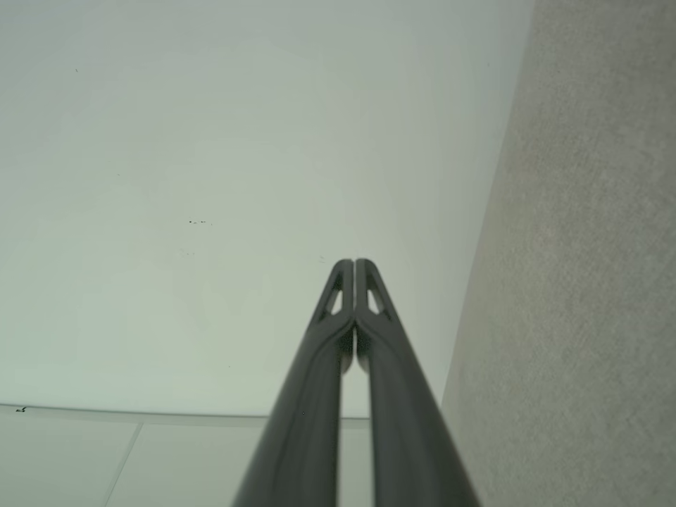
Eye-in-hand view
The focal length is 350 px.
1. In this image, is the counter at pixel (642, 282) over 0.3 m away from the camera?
No
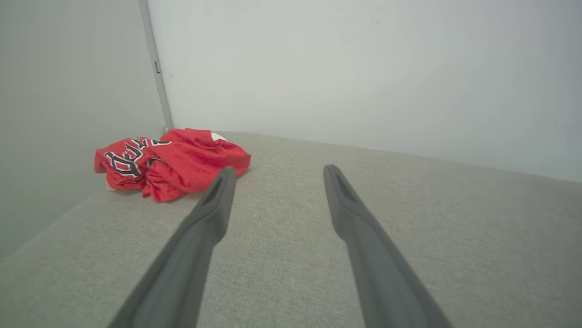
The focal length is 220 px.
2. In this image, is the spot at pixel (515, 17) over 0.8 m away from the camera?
No
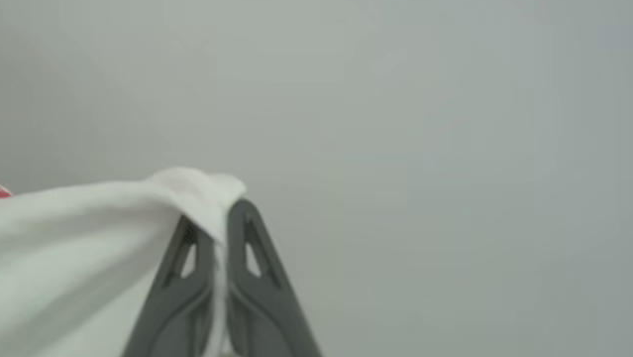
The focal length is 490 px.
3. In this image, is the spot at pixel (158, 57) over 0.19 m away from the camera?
Yes
